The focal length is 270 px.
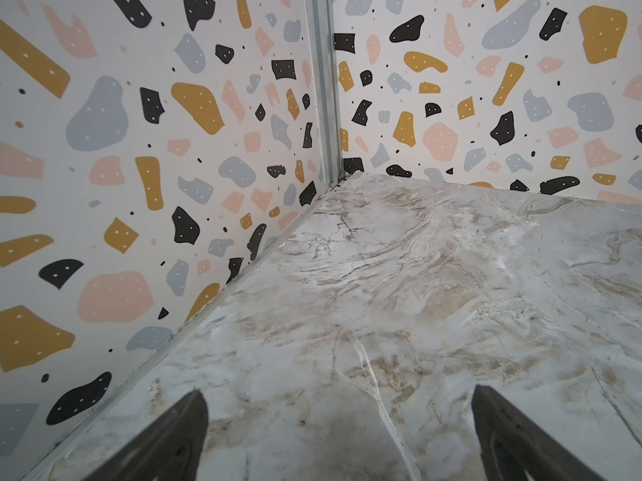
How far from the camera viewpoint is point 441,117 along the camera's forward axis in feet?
1.422

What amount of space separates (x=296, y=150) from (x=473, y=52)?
29.3cm

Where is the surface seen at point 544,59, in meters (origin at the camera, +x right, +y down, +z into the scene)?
(0.293, -0.221, 0.342)

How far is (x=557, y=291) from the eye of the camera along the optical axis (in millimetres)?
242

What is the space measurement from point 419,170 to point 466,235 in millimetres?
199

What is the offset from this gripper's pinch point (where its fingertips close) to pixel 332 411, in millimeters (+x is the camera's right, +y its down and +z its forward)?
(3, 60, 98)

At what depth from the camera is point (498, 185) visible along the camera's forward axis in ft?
1.435

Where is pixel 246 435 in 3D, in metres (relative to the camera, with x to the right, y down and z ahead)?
(-0.052, 0.128, 0.187)

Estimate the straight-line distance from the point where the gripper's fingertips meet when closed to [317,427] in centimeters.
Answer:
11.3

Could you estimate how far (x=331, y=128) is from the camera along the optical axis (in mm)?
512

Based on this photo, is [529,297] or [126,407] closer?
[126,407]

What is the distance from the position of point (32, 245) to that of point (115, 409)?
0.440ft

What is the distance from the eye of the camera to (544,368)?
0.617 ft

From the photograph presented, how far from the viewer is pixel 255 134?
39.2 centimetres

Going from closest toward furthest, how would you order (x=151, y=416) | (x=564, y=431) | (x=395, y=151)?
1. (x=564, y=431)
2. (x=151, y=416)
3. (x=395, y=151)

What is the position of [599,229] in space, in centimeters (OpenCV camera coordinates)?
(34.2, -1.3, 30.6)

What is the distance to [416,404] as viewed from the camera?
0.183 meters

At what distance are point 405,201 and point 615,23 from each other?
29.7cm

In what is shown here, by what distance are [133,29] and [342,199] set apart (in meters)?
0.299

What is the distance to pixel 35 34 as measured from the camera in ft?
0.691

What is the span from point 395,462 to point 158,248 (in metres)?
0.289

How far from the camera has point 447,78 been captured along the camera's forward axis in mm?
405

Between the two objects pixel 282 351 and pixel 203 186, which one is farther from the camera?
pixel 203 186

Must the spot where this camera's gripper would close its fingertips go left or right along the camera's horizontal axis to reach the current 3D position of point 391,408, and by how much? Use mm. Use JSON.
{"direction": "right", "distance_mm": 45}

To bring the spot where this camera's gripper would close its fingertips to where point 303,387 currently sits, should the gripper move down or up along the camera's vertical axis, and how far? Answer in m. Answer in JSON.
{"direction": "down", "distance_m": 0.052}

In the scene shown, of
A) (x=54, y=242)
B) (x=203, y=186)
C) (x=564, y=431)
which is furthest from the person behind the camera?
(x=203, y=186)

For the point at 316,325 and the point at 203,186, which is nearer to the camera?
the point at 316,325
